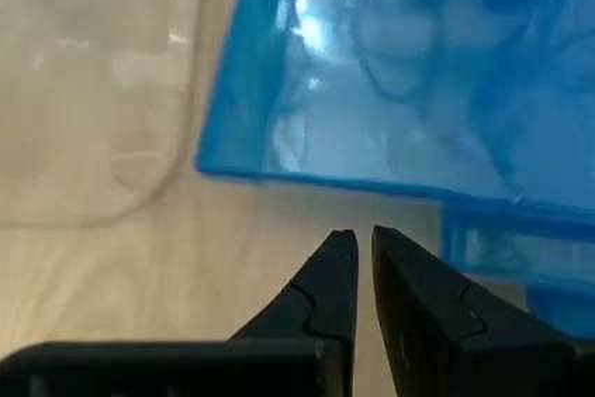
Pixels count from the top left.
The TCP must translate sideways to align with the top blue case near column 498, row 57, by 2 inches right.
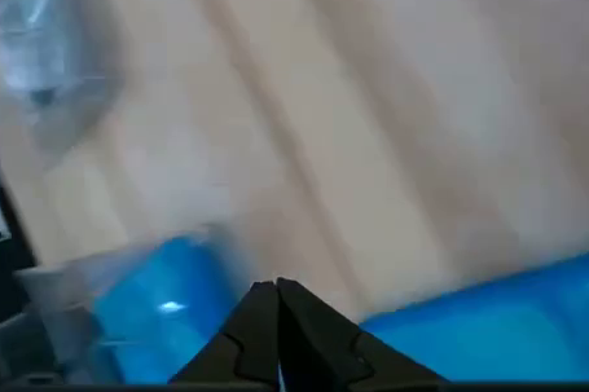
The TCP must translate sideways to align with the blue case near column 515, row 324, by 3 inches right.
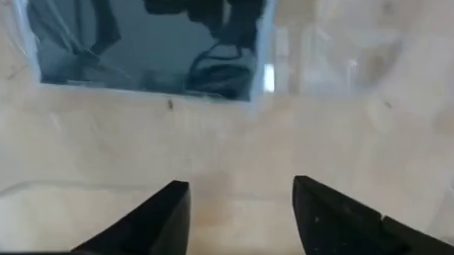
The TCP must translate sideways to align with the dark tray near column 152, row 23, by 2 inches left.
